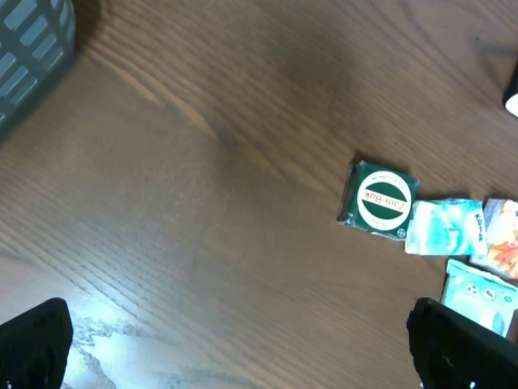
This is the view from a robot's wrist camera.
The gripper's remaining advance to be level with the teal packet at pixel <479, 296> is 19.6 centimetres.
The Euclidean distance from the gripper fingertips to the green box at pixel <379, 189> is 27.4 centimetres.
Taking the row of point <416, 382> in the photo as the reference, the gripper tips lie above it.
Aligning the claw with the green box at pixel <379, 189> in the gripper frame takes 13.4 centimetres right and 6.8 centimetres down.
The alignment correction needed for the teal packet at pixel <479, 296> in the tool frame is 24.2 centimetres right and 17.0 centimetres down.
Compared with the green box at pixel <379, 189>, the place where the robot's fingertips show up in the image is lower.
